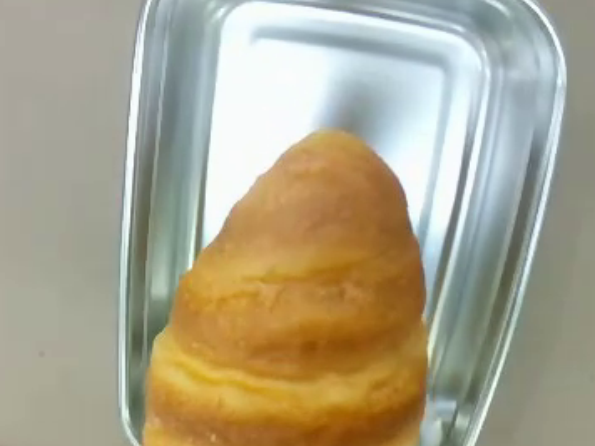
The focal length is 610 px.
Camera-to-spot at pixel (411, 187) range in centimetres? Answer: Somewhere near 23.0 centimeters.
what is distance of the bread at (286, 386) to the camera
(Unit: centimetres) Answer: Somewhere near 9.8 centimeters.
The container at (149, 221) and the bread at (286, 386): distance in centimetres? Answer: It's about 11.1 centimeters.
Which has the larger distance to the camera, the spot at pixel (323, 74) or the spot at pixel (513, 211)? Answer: The spot at pixel (323, 74) is the farther one.
